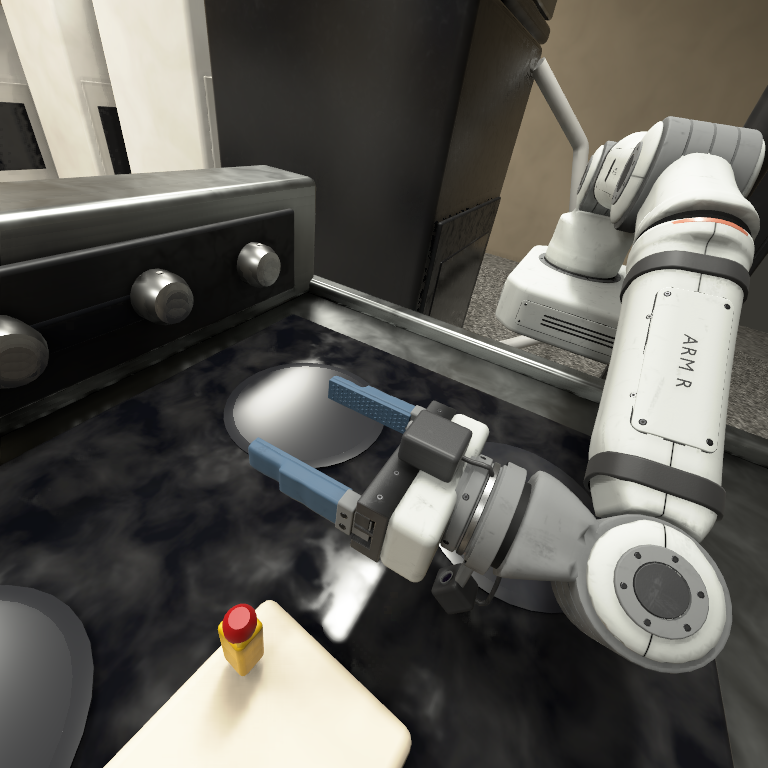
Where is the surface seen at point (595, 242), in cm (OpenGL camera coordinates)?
(39.6, 26.5, -71.2)

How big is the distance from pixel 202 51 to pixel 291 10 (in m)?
1.470

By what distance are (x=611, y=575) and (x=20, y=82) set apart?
549.2cm

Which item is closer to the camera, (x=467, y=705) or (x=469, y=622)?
(x=467, y=705)

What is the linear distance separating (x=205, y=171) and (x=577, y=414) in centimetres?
63.3

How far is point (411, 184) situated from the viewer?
121.1 centimetres

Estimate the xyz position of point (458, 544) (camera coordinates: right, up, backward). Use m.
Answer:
(0.044, -0.095, -0.225)

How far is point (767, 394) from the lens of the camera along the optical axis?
8.602ft

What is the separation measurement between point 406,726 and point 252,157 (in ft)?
5.552

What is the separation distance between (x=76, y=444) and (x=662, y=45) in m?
4.553

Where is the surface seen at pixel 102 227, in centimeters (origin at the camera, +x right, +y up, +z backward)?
(-27.7, 15.4, -37.4)

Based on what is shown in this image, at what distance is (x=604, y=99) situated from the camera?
331.4 centimetres

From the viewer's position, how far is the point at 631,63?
10.285ft

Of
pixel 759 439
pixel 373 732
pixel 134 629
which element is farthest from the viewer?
pixel 759 439

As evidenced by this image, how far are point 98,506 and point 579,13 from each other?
15.179 ft

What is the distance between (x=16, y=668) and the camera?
226mm

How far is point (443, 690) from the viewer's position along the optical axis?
250 mm

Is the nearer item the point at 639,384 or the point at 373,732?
the point at 373,732

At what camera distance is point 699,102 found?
10.036 feet

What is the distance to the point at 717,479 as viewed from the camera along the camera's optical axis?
0.210 meters

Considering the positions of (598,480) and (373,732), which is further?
(598,480)

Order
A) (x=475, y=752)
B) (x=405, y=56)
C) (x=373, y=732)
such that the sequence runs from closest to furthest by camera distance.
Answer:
(x=373, y=732) → (x=475, y=752) → (x=405, y=56)

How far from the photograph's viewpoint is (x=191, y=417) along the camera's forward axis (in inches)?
16.22
